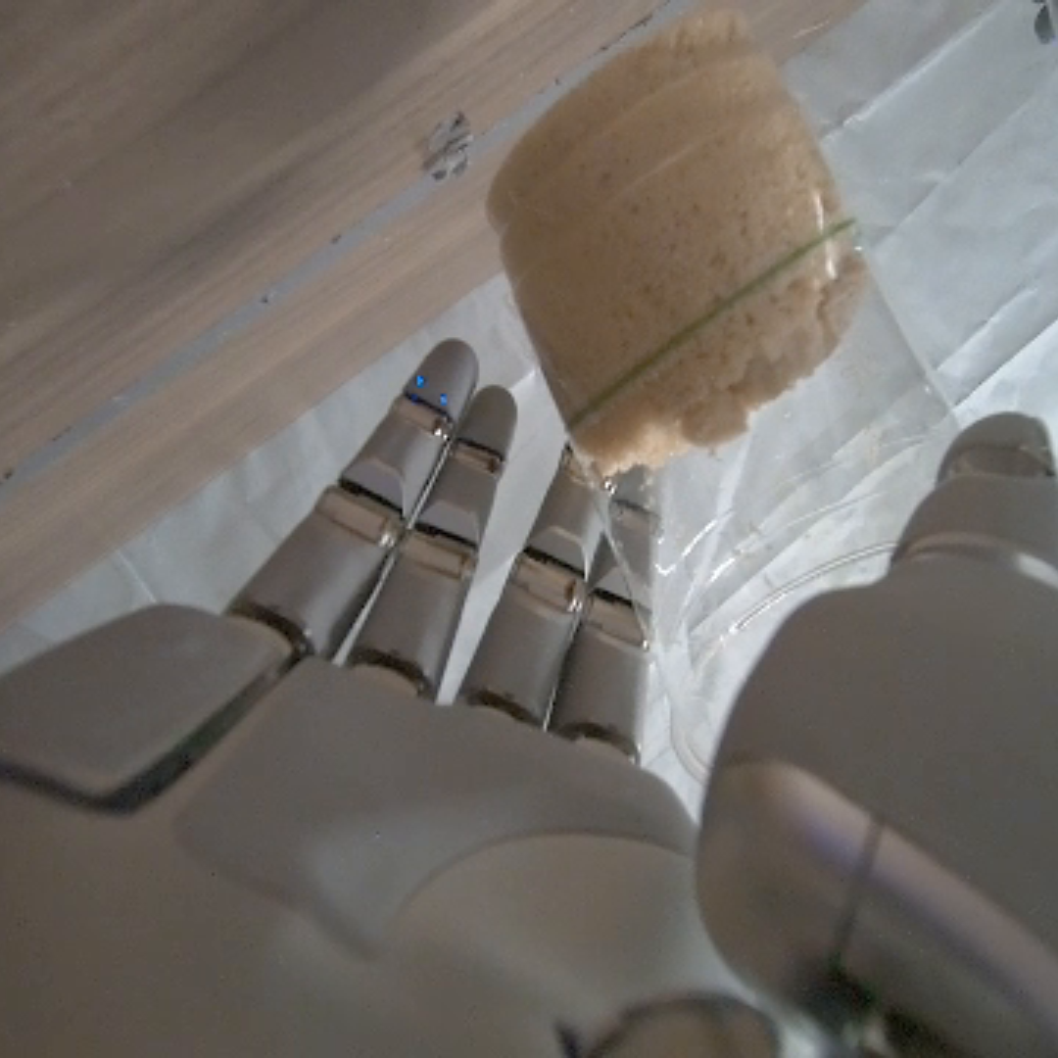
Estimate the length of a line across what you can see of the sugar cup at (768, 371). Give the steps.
Real size ~ 5.6 cm
Edge pixels: (571, 435), (901, 329)
Apparent size = sqrt((901 - 571)**2 + (435 - 329)**2) = 347 px
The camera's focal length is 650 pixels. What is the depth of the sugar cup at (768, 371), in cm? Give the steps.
Distance = focal length * real size / apparent size = 650 * 5.6 / 347 = 10.5 cm
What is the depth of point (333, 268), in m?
0.263
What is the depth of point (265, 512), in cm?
49.9
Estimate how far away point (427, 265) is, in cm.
35.5
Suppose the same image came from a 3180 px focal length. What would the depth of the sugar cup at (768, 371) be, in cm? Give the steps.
Distance = focal length * real size / apparent size = 3180 * 5.6 / 347 = 51.3 cm
